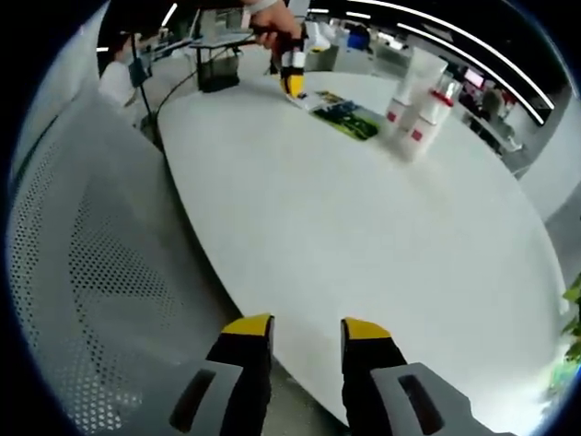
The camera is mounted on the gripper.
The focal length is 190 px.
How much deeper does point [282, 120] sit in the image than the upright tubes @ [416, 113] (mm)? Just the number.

78

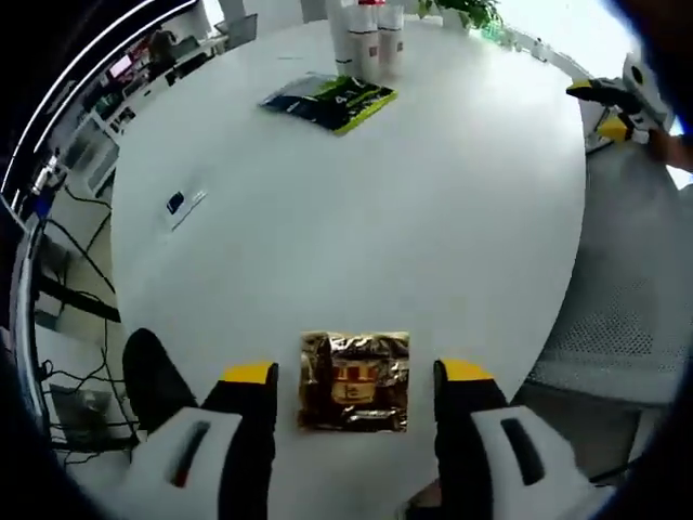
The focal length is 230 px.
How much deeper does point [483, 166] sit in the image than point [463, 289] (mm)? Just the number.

42

